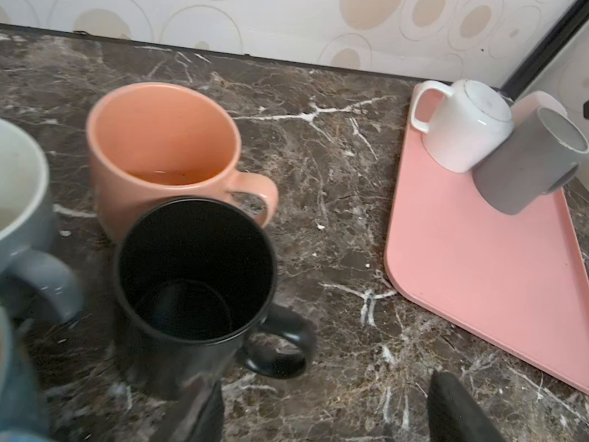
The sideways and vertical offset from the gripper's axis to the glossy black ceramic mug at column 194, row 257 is 0.087 m left and 0.070 m down.
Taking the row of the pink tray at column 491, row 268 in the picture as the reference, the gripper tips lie below it.
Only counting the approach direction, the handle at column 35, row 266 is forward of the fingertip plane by 0.075 m.
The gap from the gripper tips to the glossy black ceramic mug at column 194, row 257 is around 0.184 m.
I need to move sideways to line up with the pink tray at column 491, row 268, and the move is 0.192 m right.
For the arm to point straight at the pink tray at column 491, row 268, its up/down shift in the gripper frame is 0.185 m down.
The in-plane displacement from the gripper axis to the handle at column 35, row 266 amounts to 0.130 m left and 0.020 m down.
